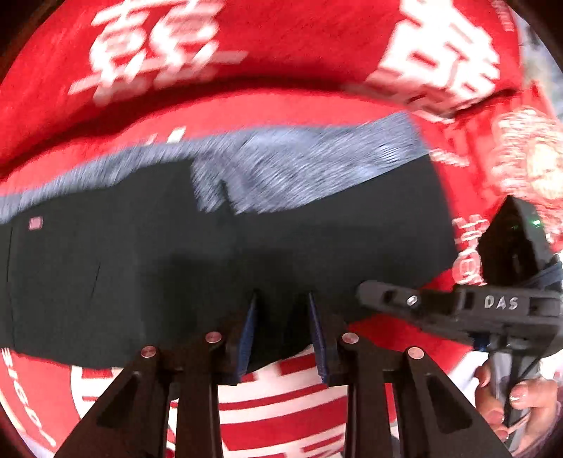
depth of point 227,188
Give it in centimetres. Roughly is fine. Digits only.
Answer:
16
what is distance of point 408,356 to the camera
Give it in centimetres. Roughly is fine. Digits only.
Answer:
6
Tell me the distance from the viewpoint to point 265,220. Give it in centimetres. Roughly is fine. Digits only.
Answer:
16
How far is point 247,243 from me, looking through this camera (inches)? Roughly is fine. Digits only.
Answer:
6
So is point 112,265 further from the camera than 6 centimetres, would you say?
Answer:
Yep.
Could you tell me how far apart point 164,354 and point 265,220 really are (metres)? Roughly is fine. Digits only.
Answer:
0.12
